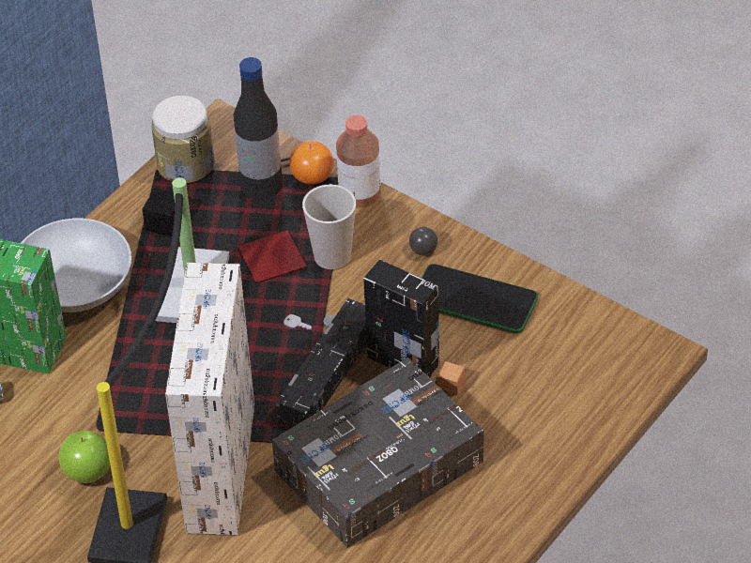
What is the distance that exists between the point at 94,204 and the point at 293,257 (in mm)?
649

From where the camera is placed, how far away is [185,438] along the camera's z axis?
9.755ft

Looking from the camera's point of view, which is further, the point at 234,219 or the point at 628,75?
the point at 628,75

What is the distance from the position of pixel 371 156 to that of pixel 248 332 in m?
0.305

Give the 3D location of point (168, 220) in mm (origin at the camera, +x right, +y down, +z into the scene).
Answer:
(-287, -85, 3435)

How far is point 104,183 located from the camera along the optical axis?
156.22 inches

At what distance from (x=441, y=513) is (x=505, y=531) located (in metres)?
0.085

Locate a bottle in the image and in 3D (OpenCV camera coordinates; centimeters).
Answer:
[256,135], at (-16.3, -20.1, 341.1)

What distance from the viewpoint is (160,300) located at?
3175mm

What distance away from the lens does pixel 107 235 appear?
342.8cm

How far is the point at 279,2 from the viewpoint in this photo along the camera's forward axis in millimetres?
5052

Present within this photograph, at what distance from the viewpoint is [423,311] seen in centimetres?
316.6

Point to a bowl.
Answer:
(84, 261)

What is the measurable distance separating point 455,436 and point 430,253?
0.372 metres

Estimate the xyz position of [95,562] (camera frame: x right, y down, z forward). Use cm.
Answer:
(-34.9, 35.0, 308.7)

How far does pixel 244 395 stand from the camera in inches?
123.58

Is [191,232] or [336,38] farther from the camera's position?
[336,38]

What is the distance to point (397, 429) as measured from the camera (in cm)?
313.9

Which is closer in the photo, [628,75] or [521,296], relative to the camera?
[521,296]
